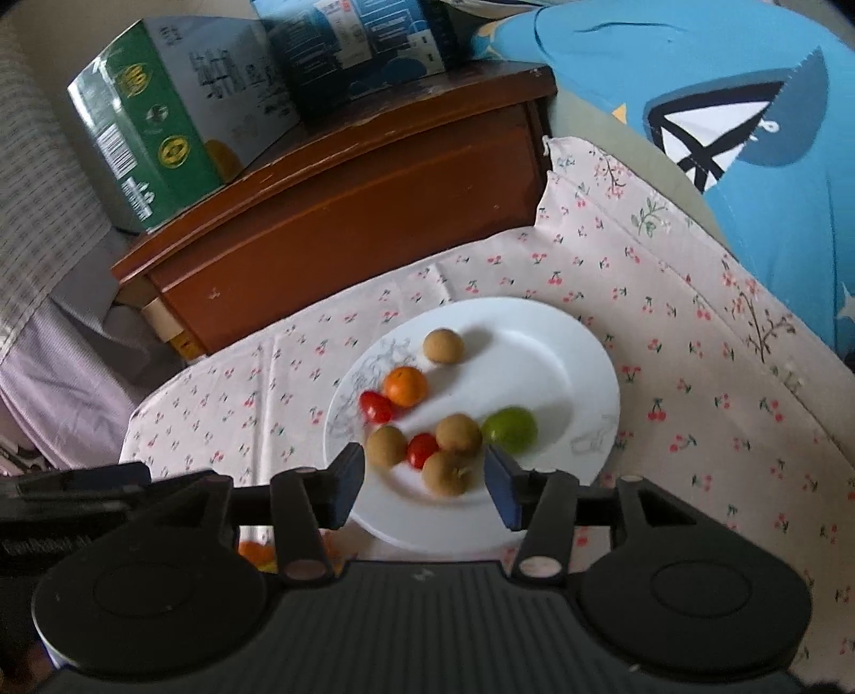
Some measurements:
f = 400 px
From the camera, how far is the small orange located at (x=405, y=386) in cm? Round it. About 28 centimeters
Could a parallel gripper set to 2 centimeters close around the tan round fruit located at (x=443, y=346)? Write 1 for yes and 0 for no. 0
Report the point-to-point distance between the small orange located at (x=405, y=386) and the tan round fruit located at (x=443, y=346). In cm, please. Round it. About 4 centimeters
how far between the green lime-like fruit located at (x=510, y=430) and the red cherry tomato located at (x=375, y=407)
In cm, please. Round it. About 10 centimeters
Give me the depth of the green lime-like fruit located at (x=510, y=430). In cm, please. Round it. About 22 centimeters
